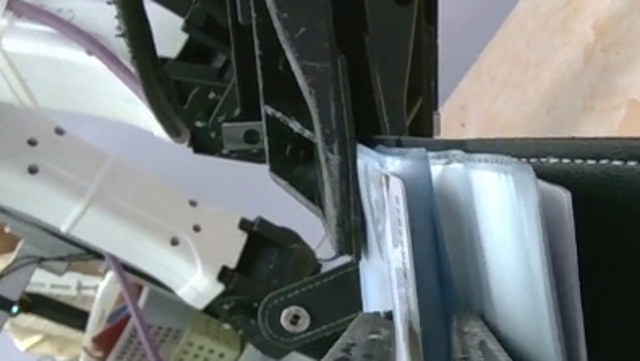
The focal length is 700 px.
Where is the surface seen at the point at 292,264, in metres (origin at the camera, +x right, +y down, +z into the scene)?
(-0.020, 0.067, 0.563)

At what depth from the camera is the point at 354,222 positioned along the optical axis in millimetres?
182

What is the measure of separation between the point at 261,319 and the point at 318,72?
91mm

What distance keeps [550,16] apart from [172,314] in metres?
0.620

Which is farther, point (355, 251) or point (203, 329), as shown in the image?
point (203, 329)

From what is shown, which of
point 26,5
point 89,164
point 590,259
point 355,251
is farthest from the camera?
point 89,164

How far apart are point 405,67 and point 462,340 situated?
4.33 inches

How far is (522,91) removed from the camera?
0.592 m

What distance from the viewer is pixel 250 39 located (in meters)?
0.251

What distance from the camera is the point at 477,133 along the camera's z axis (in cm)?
63.6

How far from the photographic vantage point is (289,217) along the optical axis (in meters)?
0.908

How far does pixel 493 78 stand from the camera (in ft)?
2.196

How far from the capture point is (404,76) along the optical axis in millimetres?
207

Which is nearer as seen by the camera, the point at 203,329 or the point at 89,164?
the point at 89,164

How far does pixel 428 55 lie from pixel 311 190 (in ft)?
0.188

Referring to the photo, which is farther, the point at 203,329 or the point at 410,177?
the point at 203,329

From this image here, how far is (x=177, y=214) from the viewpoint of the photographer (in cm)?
53.7

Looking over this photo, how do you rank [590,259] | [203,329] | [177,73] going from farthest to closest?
[203,329] → [177,73] → [590,259]

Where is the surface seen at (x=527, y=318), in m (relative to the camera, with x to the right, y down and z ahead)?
(0.033, 0.022, 0.109)

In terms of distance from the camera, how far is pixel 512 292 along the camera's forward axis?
113 millimetres

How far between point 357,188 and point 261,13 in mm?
81

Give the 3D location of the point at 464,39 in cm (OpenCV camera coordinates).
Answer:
(16.1, -15.6, 77.4)

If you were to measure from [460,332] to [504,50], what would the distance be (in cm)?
59.4
